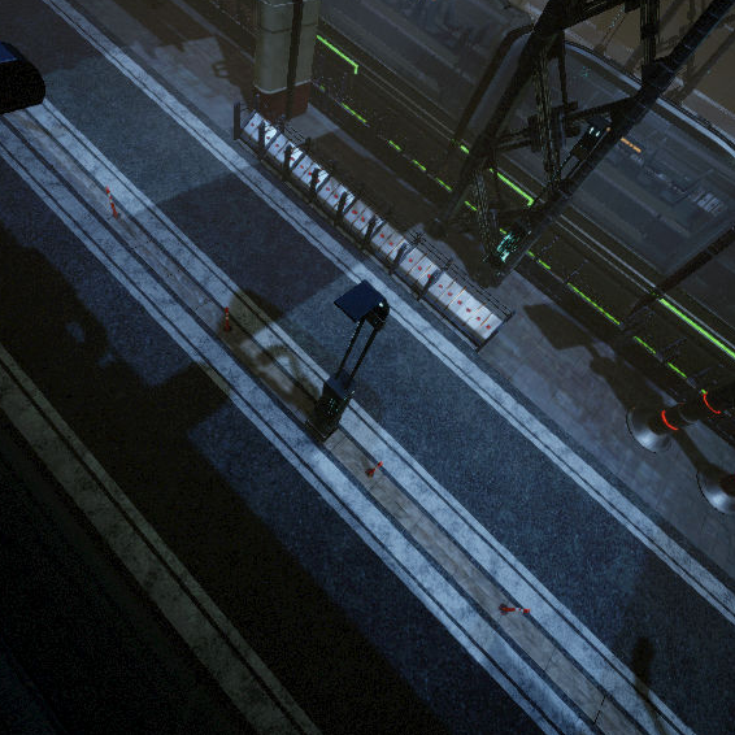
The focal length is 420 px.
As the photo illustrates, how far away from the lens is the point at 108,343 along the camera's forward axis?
9.49 metres

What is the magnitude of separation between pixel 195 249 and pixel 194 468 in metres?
6.09

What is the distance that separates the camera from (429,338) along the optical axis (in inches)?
475

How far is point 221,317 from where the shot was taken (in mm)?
10554

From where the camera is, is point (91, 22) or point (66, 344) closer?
point (66, 344)

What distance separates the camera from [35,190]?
1087cm

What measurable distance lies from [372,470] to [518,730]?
18.1 ft

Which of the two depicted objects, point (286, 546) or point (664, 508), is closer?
point (286, 546)

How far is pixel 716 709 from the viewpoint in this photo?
370 inches

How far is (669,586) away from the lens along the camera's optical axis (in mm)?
10440

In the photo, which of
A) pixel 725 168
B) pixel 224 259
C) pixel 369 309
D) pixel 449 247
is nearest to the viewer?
pixel 369 309

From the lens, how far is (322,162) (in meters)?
14.5

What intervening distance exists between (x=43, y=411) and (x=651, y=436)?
15.4m

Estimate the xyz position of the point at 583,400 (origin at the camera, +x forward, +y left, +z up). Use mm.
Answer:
(12488, -6342, -965)

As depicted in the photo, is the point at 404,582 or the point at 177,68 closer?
the point at 404,582

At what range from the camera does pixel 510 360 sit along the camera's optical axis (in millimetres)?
12474

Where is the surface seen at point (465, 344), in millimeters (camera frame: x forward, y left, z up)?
(12299, -2856, 676)

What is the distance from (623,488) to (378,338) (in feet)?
25.2

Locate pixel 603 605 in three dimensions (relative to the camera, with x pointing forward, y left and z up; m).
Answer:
(9.78, -5.34, -5.41)

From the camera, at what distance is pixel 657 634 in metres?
9.81

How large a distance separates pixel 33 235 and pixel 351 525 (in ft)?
35.0

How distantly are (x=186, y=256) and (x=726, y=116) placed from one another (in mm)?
34086

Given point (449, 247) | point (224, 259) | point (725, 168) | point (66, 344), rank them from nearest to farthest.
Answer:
point (66, 344), point (224, 259), point (449, 247), point (725, 168)
